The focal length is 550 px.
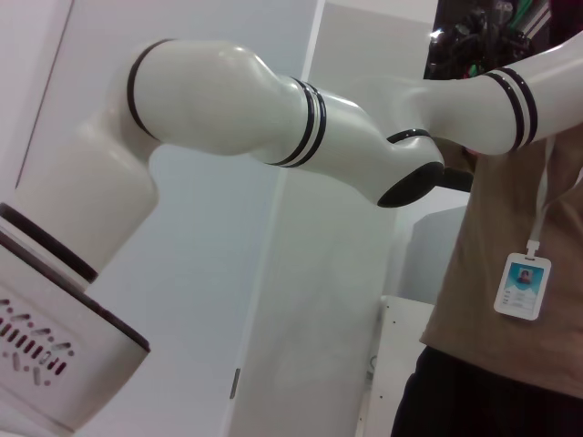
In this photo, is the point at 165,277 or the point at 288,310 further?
the point at 288,310

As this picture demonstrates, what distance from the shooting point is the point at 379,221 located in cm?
200.9

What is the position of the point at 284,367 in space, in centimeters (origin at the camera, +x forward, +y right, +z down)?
(193.0, -0.3, 50.8)

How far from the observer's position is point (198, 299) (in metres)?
0.830

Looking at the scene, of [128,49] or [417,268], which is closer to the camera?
[128,49]

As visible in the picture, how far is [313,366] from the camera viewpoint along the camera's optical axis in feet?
6.340

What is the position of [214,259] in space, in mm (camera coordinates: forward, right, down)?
(840, -108, 57)

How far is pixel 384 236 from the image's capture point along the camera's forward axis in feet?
6.564

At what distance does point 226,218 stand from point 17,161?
32.2cm

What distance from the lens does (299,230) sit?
200.0 centimetres

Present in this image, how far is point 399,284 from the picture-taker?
3.950 meters

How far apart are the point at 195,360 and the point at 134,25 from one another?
1.756 ft

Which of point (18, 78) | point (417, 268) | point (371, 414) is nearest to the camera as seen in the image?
point (18, 78)

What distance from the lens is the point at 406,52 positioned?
2.121 m

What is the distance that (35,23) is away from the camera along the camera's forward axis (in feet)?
2.675

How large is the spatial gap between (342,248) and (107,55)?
1263 millimetres

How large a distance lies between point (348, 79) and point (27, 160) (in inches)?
57.69
